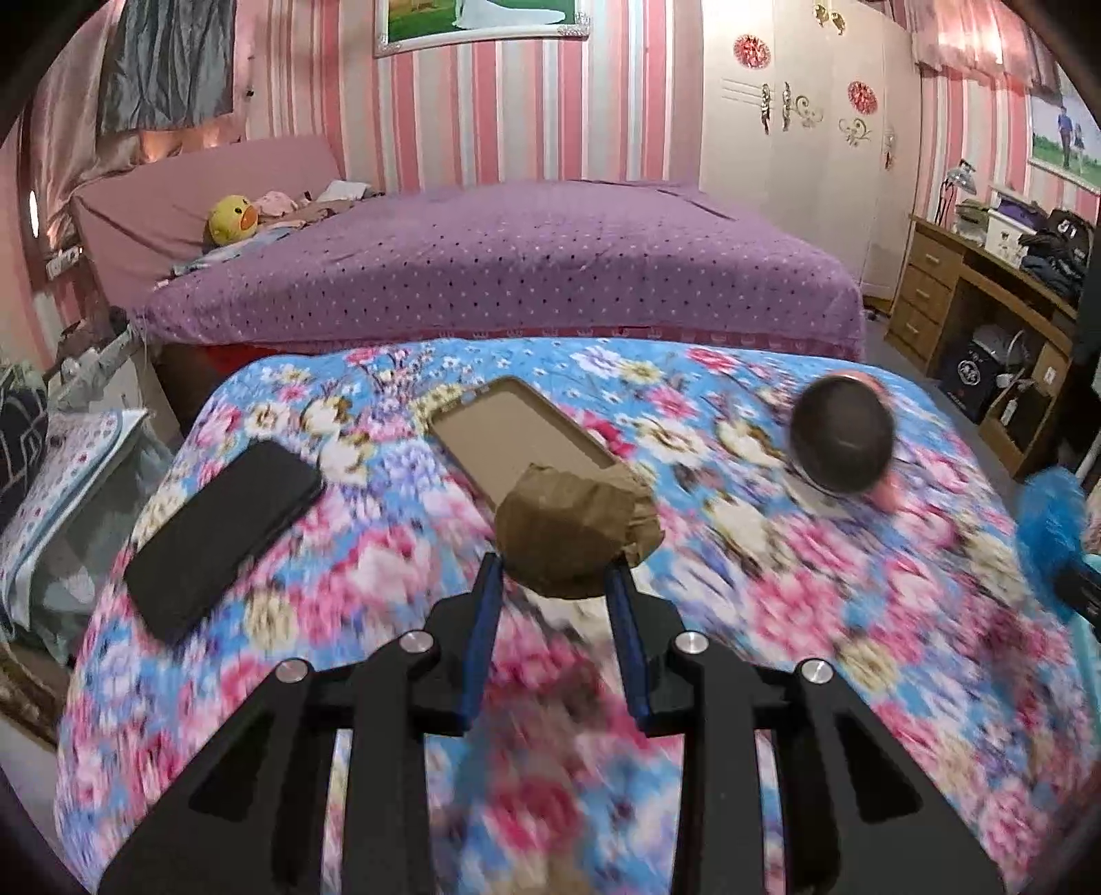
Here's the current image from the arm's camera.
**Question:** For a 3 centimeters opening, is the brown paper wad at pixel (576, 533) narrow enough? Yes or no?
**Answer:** no

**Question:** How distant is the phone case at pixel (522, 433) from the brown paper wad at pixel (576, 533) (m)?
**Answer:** 0.156 meters

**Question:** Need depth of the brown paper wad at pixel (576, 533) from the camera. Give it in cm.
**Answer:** 11.9 centimeters

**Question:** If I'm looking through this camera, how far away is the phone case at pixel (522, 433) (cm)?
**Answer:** 26.8 centimeters

